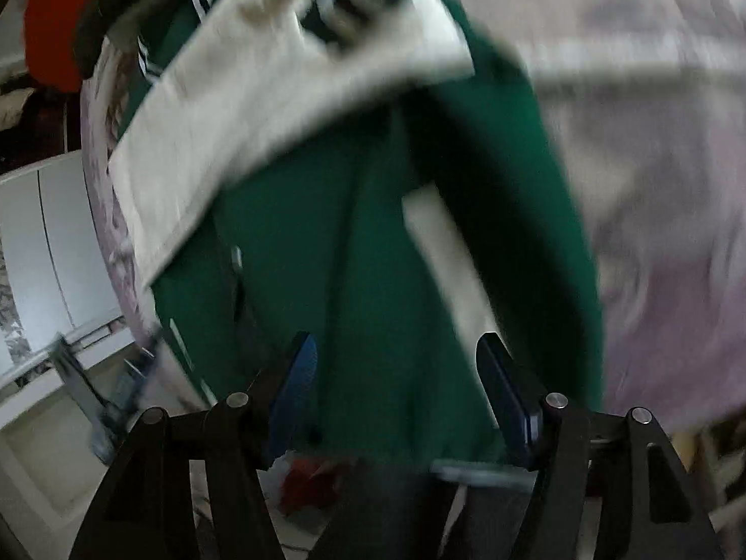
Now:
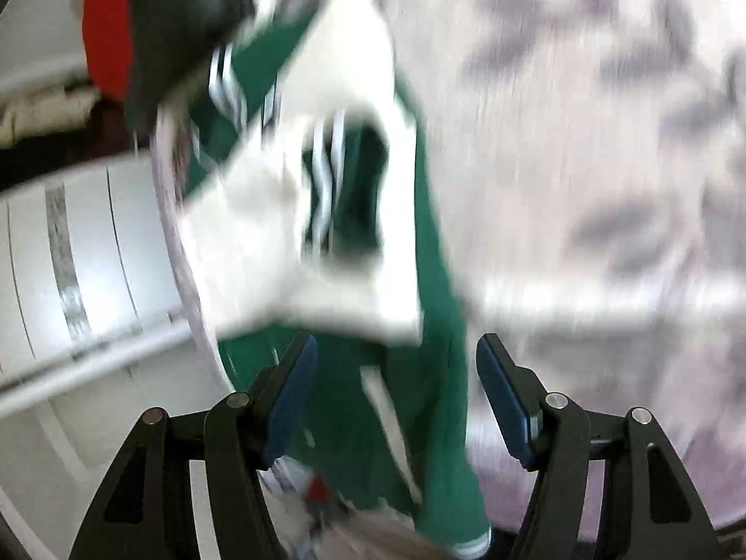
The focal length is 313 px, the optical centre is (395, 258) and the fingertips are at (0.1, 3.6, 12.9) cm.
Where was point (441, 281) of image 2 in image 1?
[477, 34]
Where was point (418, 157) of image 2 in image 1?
out of view
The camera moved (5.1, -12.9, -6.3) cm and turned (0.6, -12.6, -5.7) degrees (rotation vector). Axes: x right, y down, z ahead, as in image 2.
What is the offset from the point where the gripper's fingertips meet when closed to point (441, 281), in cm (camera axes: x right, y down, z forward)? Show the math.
Match in image 1: (477, 34)
Lens distortion: too large to triangulate
Estimated depth ≈ 18.6 cm
Right of the camera = (x - centre x) × depth / focal length = (441 - 395) × 18.6 / 313 = 2.7 cm
Down from the camera = (y - centre y) × depth / focal length = (281 - 258) × 18.6 / 313 = 1.4 cm
Offset = (right, down, depth) - fingertips = (2.7, 1.4, 18.6) - (0.1, 3.6, 12.9) = (2.6, -2.2, 5.7) cm
Between the fingers? no
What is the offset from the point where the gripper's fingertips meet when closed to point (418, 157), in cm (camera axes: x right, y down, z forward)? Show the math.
Match in image 1: out of view, so can't triangulate
Estimated depth ≈ 18.2 cm
Right of the camera ≈ 1.4 cm
Down from the camera ≈ -6.1 cm
Offset = (right, down, depth) - fingertips = (1.4, -6.1, 18.2) - (0.1, 3.6, 12.9) = (1.3, -9.7, 5.3) cm
Between the fingers? no
